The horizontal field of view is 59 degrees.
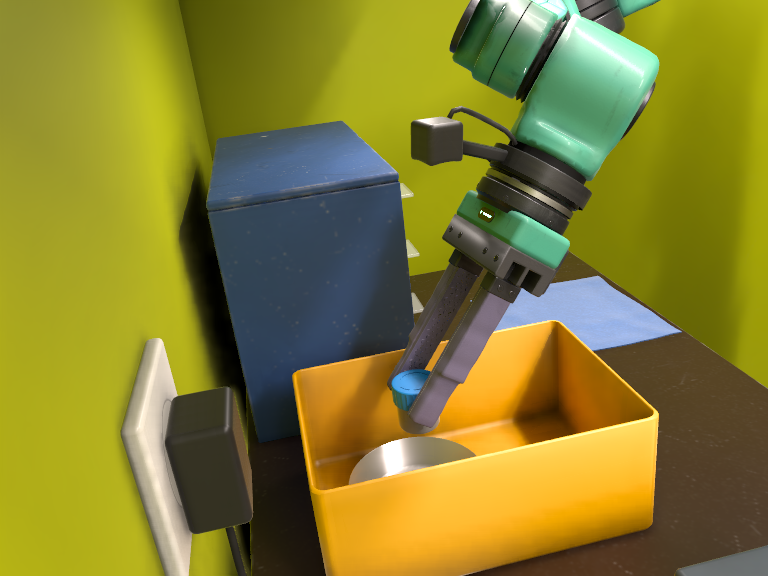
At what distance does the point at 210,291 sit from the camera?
2.188 ft

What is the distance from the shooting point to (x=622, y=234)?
1.208 meters

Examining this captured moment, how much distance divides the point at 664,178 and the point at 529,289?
0.888 m

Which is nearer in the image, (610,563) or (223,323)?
(610,563)

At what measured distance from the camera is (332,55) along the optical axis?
3.272 ft

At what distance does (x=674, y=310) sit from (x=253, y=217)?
1.024 m

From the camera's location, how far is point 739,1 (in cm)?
109.4

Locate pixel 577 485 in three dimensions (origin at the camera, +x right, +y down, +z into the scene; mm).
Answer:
(121, 123, 420)

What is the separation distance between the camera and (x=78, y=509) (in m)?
0.202

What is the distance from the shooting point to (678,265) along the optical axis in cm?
125.6

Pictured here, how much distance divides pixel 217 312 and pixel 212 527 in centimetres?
40.6

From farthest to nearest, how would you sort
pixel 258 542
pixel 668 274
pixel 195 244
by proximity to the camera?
pixel 668 274 > pixel 195 244 > pixel 258 542

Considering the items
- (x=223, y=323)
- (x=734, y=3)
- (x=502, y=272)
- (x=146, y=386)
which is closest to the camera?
(x=146, y=386)

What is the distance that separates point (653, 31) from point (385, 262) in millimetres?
791

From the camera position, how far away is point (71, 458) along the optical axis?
0.204 meters

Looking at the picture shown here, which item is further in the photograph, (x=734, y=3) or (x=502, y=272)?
(x=734, y=3)

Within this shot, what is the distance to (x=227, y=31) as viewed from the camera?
957mm

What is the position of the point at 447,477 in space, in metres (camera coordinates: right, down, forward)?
(0.038, 0.112, 0.397)

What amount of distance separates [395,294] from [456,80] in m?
0.595

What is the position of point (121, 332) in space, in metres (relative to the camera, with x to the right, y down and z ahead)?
(-0.114, 0.019, 0.291)

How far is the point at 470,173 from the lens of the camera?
3.635ft

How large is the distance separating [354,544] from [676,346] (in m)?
0.414

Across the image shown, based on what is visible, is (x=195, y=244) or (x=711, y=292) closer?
(x=195, y=244)
